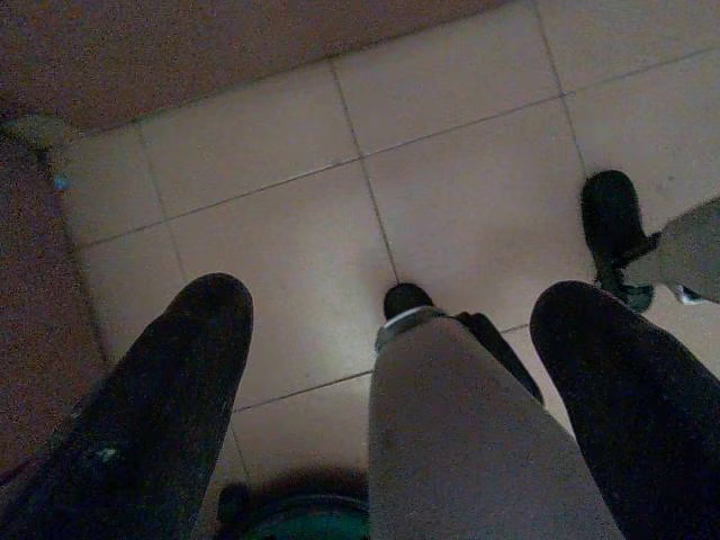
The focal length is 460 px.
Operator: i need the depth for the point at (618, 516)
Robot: 7.3 cm.
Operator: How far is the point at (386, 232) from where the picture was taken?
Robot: 63.0 cm.
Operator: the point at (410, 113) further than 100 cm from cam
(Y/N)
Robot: N.
